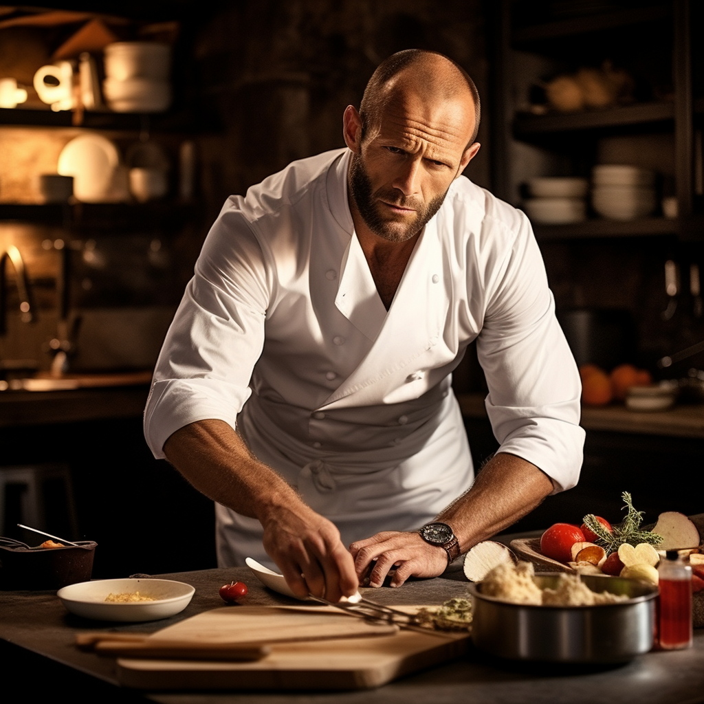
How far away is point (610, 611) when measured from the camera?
1.12 m

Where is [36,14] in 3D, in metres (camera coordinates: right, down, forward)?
(-1.30, -1.40, 4.43)

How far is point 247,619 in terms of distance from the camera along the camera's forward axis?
130 cm

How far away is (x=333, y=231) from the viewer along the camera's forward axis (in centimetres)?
200

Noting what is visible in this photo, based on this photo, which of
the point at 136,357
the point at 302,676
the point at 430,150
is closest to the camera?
the point at 302,676

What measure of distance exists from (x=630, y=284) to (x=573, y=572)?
2723 mm

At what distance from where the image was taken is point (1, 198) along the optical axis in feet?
14.6

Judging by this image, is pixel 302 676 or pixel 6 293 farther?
pixel 6 293

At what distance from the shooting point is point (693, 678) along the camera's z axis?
1.13m

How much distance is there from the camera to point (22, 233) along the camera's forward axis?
4.44 meters

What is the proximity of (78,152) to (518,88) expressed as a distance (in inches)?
69.1

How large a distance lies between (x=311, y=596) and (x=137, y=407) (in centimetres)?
251

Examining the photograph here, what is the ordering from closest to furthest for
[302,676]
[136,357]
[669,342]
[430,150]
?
[302,676]
[430,150]
[669,342]
[136,357]

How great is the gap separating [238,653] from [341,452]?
1.01m

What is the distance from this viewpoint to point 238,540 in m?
2.20

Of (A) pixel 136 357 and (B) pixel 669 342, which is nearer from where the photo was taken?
(B) pixel 669 342

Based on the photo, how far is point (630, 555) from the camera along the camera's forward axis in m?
1.39

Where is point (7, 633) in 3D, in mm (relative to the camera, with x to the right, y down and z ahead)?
(-417, 341, 1295)

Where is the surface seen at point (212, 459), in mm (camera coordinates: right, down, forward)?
(-209, 162, 1607)

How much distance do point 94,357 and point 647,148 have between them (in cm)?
239

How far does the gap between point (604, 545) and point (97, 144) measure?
3.32 m

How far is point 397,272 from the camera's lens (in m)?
2.03
